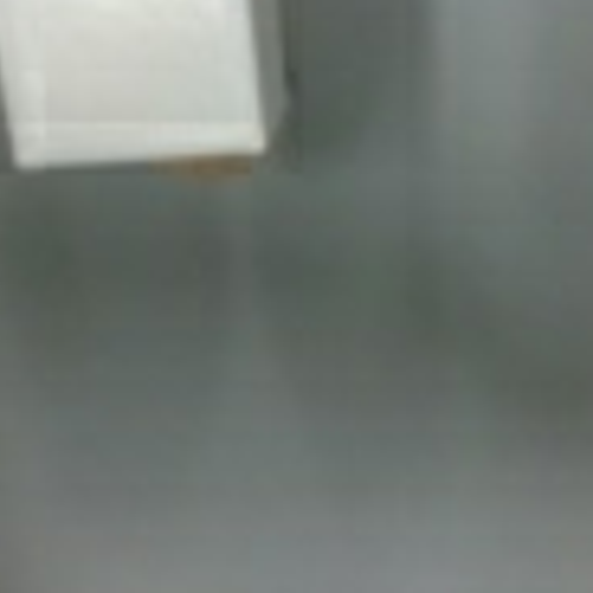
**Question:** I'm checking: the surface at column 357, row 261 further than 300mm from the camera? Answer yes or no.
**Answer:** no

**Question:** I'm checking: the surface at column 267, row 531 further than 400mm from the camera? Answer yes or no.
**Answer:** no

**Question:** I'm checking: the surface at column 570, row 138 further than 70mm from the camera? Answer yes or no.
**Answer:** yes

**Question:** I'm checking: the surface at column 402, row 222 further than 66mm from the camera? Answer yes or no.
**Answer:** yes

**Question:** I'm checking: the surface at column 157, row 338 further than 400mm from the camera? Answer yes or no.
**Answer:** no

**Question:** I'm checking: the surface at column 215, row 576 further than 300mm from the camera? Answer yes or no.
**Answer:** no

